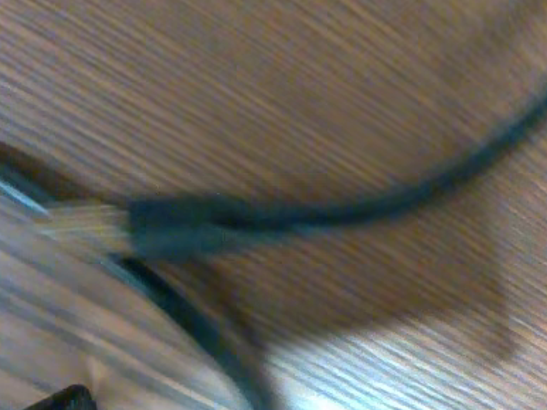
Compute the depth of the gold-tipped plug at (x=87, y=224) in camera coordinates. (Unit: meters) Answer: The depth of the gold-tipped plug at (x=87, y=224) is 0.094 m.
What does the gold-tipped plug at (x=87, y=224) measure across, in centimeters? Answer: Edge to edge, the gold-tipped plug at (x=87, y=224) spans 1.1 cm.
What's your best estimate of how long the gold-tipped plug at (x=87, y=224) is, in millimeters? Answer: The estimated length of the gold-tipped plug at (x=87, y=224) is 18 mm.
